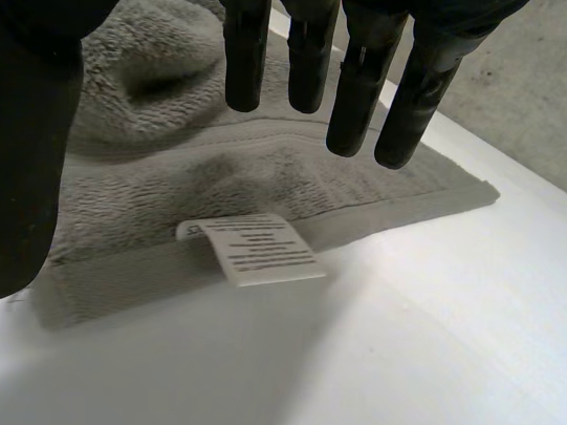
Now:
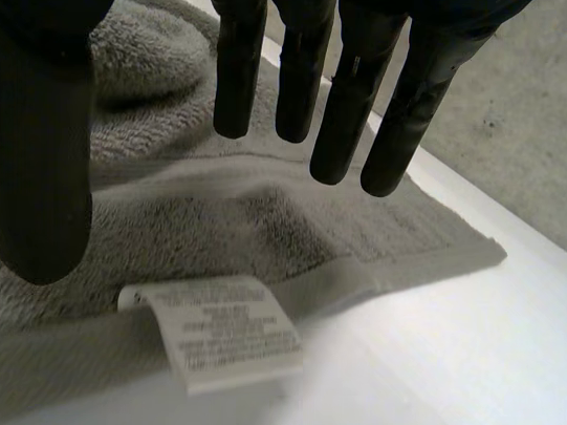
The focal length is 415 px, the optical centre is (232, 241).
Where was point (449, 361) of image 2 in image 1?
[441, 279]
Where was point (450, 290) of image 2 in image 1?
[444, 225]
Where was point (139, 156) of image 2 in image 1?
[178, 127]
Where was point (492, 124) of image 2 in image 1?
[489, 73]
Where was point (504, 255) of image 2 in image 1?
[497, 195]
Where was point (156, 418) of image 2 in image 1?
[220, 313]
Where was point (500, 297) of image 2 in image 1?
[491, 230]
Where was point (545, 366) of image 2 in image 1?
[527, 284]
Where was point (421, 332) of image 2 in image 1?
[418, 258]
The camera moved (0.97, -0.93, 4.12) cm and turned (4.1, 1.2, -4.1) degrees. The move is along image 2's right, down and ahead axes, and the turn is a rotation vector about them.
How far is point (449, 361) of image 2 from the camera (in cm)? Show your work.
Match in image 1: (441, 279)
Lens distortion: small
Without the rotation = (441, 279) rotated by (-4.1, -1.2, 4.1) degrees = (428, 323)
Parallax in y = 323 - 361 = -38 px
Pixels from centre = 323 - 241 = 82 px
Depth = (focal length · move down - pixels from centre · move ahead) / parallax = (415 · (-0.93) - 82 · 4.12) / (-38) = (-385.95 - 337.84) / (-38) = -723.79 / (-38) = 19.0 cm
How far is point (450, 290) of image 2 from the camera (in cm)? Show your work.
Match in image 1: (444, 225)
Lens distortion: small
Without the rotation = (444, 225) rotated by (-4.1, -1.2, 4.1) degrees = (433, 269)
Parallax in y = 269 - 290 = -21 px
Pixels from centre = 269 - 241 = 28 px
Depth = (focal length · move down - pixels from centre · move ahead) / parallax = (415 · (-0.93) - 28 · 4.12) / (-21) = (-385.95 - 115.36) / (-21) = -501.31 / (-21) = 23.9 cm
